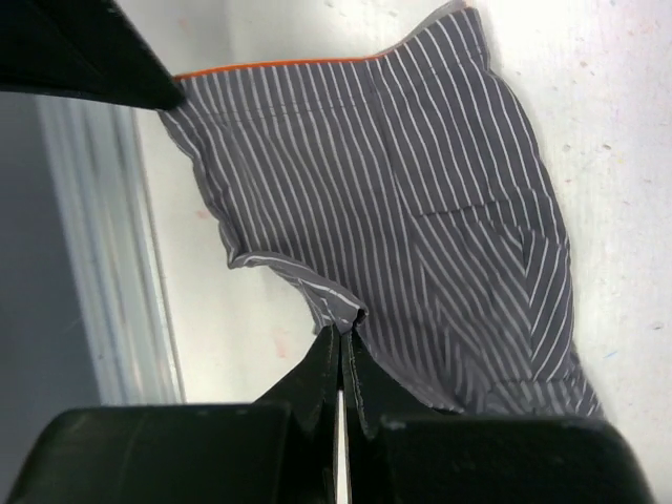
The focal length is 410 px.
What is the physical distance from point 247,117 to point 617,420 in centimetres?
27.3

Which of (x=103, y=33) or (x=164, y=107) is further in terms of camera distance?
(x=164, y=107)

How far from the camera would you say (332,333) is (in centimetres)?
13.6

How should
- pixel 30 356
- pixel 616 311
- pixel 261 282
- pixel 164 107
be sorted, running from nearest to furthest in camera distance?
pixel 164 107 → pixel 616 311 → pixel 261 282 → pixel 30 356

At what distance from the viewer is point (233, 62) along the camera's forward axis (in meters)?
0.28

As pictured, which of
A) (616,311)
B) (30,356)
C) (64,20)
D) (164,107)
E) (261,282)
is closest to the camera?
(64,20)

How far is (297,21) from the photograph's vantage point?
257mm

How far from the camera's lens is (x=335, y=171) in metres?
0.24

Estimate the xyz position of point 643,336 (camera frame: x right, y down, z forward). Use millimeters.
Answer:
(165, 43, 226)

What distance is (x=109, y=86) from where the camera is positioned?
17.7 cm

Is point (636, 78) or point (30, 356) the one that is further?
point (30, 356)

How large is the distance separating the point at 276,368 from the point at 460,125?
212 mm

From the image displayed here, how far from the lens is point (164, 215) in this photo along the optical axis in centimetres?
31.9

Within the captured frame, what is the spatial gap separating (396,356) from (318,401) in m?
0.17

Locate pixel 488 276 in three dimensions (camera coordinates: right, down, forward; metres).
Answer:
(0.083, 0.010, 0.238)

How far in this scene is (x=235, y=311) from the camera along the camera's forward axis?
0.31 metres

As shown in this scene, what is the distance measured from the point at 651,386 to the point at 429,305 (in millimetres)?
131

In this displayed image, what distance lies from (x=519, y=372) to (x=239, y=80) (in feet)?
0.74

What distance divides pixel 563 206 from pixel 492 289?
0.06m

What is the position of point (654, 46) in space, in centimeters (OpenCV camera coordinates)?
(15.3, -10.4, 20.1)

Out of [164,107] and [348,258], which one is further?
[348,258]

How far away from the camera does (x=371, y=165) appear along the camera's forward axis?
239 millimetres

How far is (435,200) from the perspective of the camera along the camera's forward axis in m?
0.24
